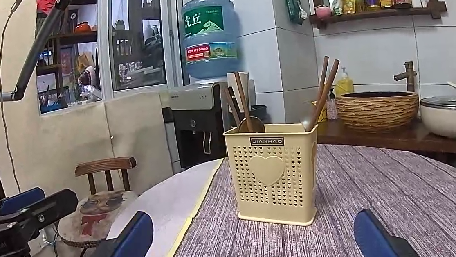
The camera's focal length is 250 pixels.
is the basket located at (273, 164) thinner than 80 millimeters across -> No.
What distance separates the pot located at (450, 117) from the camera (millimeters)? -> ~640 millimeters.
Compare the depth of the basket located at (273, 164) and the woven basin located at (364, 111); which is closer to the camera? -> The basket.
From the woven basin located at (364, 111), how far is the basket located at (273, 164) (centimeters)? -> ~65.2 centimeters.
